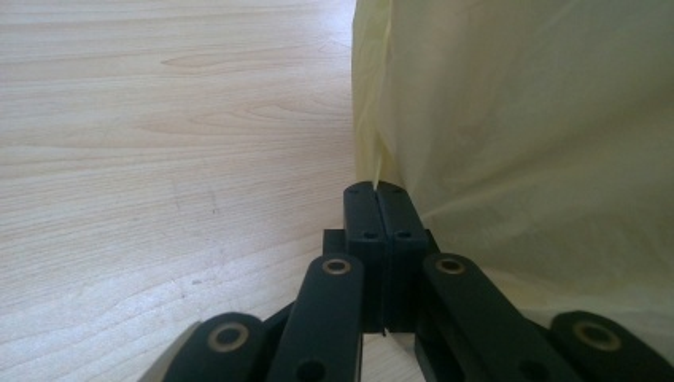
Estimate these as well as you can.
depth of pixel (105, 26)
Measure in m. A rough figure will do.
0.26 metres

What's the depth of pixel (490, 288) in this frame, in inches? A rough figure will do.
3 inches

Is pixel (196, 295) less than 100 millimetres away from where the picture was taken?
No

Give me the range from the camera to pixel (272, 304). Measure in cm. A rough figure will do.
20 centimetres

